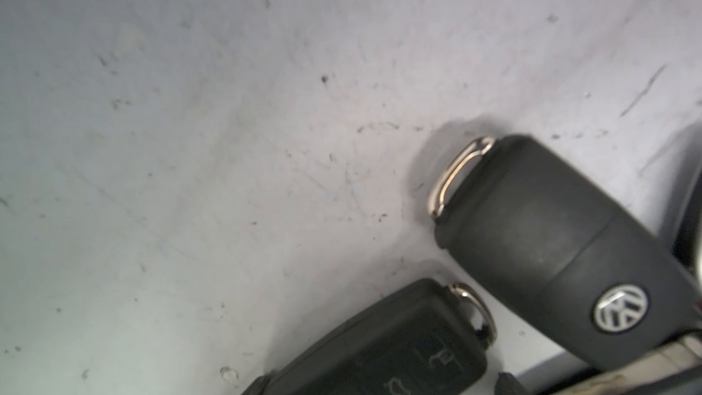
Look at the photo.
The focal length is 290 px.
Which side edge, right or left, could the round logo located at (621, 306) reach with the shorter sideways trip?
right

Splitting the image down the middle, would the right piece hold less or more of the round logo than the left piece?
more

